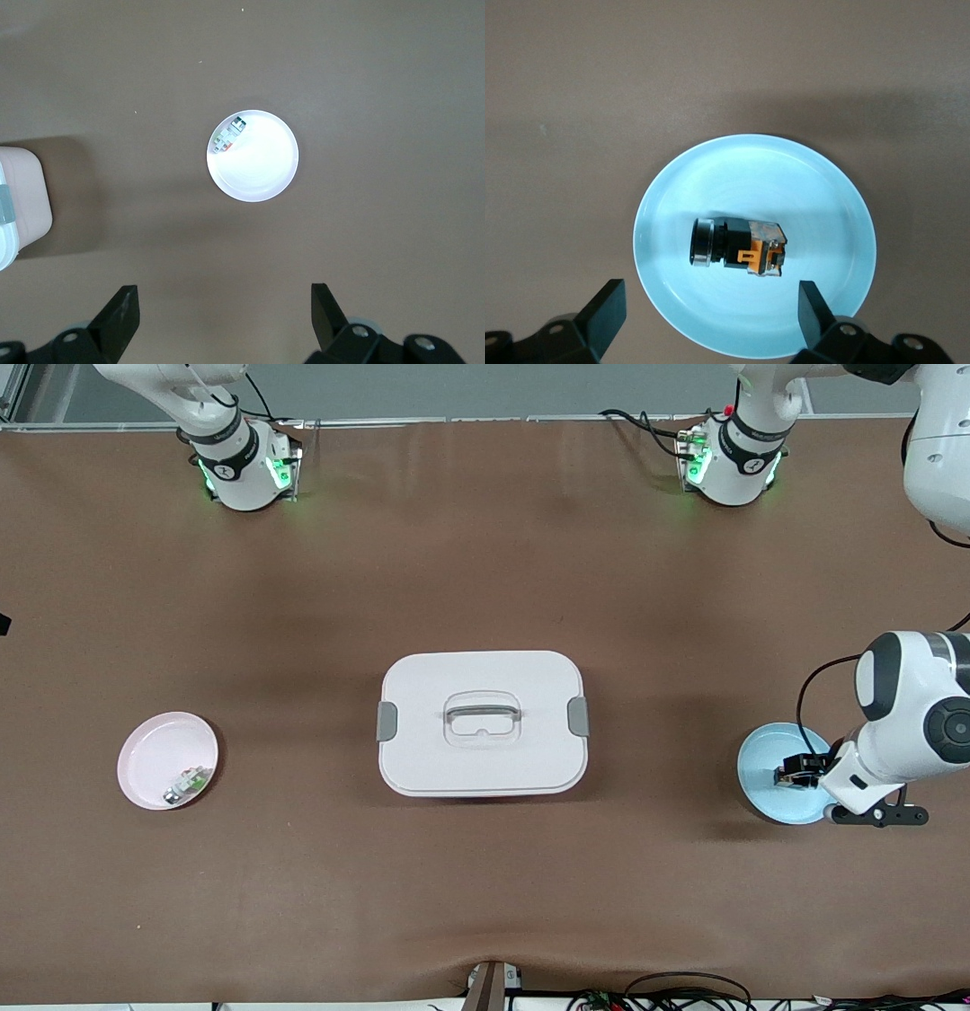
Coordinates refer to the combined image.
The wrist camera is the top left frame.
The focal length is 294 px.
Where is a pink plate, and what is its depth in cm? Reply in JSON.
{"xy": [265, 170], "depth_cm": 60.6}
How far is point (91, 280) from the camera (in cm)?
66.1
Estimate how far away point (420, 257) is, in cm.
62.7
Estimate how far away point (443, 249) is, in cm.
62.2
